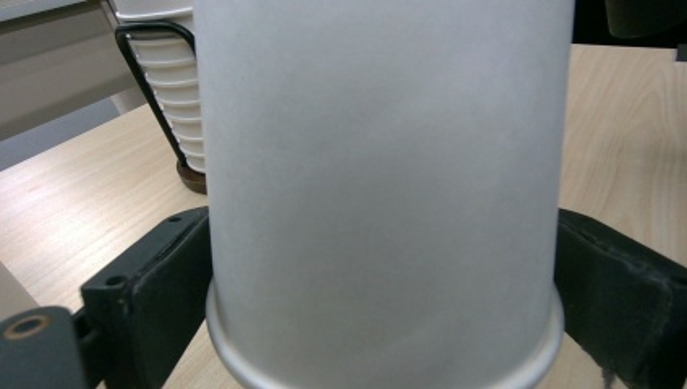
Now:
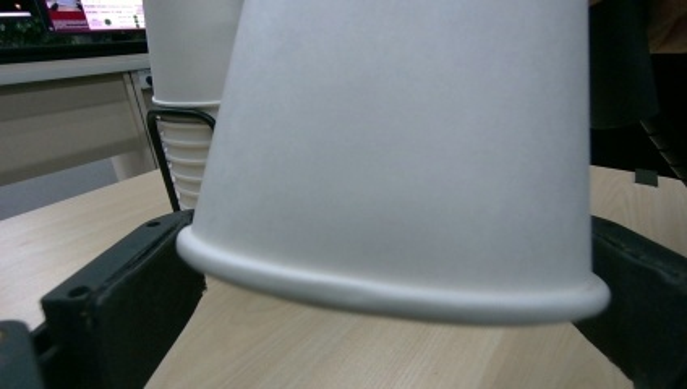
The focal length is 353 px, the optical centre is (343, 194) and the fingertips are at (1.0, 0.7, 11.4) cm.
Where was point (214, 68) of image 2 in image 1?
out of view
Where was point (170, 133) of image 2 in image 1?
[145, 53]
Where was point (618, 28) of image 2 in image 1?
out of view
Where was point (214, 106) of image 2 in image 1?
[186, 14]
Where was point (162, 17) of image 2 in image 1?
out of view
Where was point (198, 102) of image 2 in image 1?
[167, 12]
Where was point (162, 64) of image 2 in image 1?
out of view
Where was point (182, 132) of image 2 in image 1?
[157, 50]
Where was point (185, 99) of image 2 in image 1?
[152, 9]
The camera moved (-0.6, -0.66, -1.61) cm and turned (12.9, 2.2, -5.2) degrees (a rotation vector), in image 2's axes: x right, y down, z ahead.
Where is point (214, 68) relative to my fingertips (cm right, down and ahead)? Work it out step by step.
Same point in image 1: out of view, so can't triangulate
Depth by eye ≈ 24.1 cm
Right of the camera = (x - centre x) × depth / focal length = (214 - 343) × 24.1 / 353 = -8.8 cm
Down from the camera = (y - centre y) × depth / focal length = (68 - 194) × 24.1 / 353 = -8.6 cm
Offset = (right, down, depth) - fingertips = (-8.8, -8.6, 24.1) - (1.0, 0.7, 11.4) = (-9.8, -9.3, 12.7) cm
Is that point where the fingertips would close? no
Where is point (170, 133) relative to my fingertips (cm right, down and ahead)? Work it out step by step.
Same point in image 1: (145, 53)
Lens distortion: small
Corrected for the turn = (145, 53) rotated by (-12.9, -2.2, 5.2) degrees = (150, 120)
Parallax in x = 150 - 170 = -20 px
Pixels from centre = 150 - 343 = -193 px
Depth = (focal length × move right - pixels from centre × move ahead) / parallax = (353 × (-0.6) - (-193) × (-1.61)) / (-20) = (-211.8 - 310.73) / (-20) = -522.53 / (-20) = 26.1 cm
Right of the camera = (x - centre x) × depth / focal length = (170 - 343) × 26.1 / 353 = -12.8 cm
Down from the camera = (y - centre y) × depth / focal length = (133 - 194) × 26.1 / 353 = -4.5 cm
Offset = (right, down, depth) - fingertips = (-12.8, -4.5, 26.1) - (1.0, 0.7, 11.4) = (-13.8, -5.2, 14.7) cm
Is that point where the fingertips would close? no
